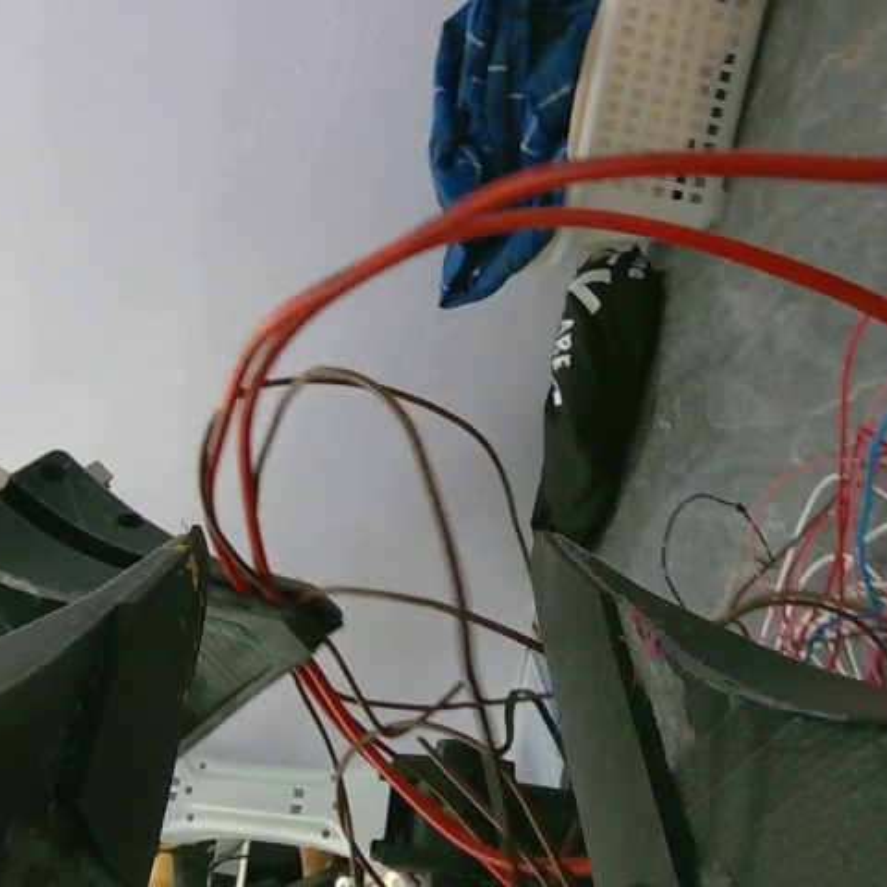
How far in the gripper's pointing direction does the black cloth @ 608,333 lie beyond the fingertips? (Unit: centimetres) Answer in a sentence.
Measured along the approach axis, the fingertips are short of the black cloth @ 608,333 by 33.9cm.

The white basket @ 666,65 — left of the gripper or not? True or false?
false

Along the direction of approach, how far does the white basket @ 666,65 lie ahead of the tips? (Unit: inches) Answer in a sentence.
Only counting the approach direction, the white basket @ 666,65 is forward of the fingertip plane by 14.6in.

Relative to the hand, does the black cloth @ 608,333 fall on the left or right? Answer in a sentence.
With respect to the fingers, the black cloth @ 608,333 is located on the right.

